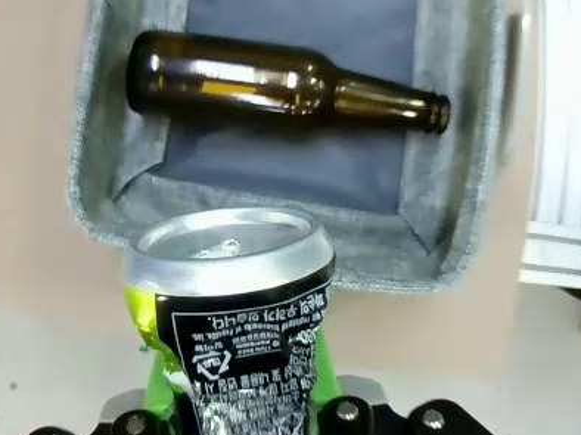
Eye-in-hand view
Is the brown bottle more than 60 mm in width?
No.
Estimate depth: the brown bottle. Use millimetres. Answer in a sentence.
Looking through the camera, the brown bottle is about 298 mm away.
